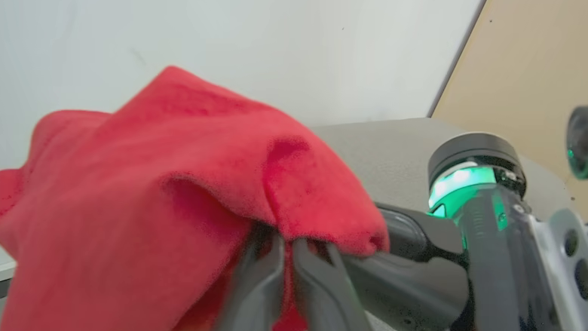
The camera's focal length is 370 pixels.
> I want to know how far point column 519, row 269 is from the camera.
Depth: 4.8 inches.
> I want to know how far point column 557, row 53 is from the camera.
Depth: 50.3 inches.
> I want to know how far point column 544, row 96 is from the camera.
Depth: 52.0 inches.
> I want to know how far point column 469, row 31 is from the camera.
Depth: 63.0 inches.
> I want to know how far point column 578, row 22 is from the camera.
Depth: 46.8 inches.
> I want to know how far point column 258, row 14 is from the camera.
Depth: 29.4 inches.
